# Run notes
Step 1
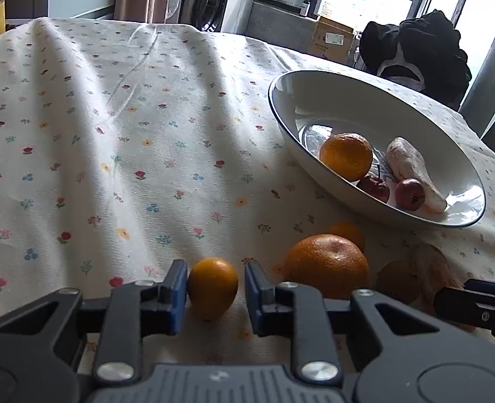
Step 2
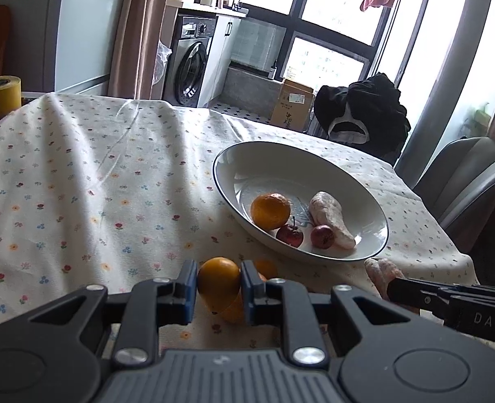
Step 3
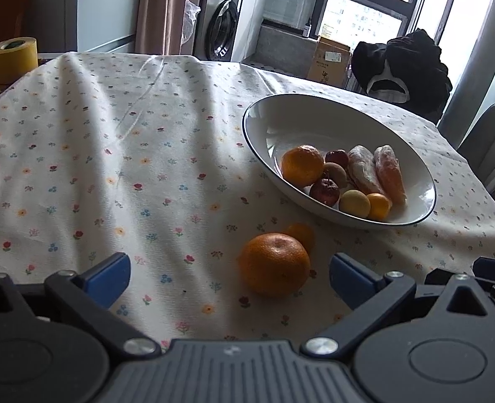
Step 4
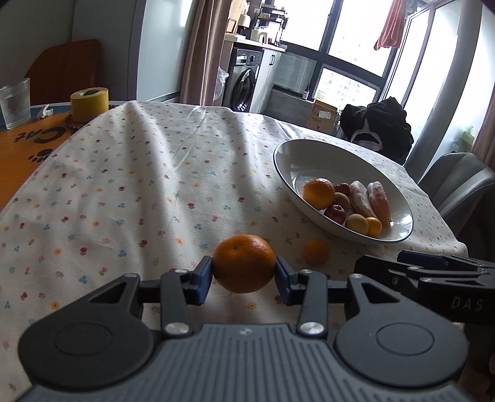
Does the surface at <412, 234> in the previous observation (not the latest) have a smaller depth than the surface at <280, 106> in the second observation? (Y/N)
Y
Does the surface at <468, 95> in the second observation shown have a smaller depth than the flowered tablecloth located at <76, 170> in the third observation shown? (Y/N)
N
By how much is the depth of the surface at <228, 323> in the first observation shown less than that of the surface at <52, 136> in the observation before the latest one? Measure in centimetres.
10.5 centimetres
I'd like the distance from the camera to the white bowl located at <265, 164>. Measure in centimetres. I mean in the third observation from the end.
about 38.0 centimetres
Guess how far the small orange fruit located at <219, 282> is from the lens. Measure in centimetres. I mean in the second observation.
about 13.6 centimetres
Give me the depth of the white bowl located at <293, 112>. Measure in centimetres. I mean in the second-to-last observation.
about 34.1 centimetres
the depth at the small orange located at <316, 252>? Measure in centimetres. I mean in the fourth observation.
about 19.8 centimetres
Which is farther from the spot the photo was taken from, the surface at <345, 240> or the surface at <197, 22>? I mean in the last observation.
the surface at <197, 22>
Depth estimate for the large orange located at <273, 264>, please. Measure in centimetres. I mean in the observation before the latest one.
about 18.0 centimetres
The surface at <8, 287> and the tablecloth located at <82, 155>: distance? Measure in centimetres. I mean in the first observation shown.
about 9.4 centimetres
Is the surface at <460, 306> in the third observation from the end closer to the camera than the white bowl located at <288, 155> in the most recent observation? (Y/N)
Y
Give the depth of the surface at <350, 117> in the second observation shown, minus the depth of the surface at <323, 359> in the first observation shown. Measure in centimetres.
114.8 centimetres
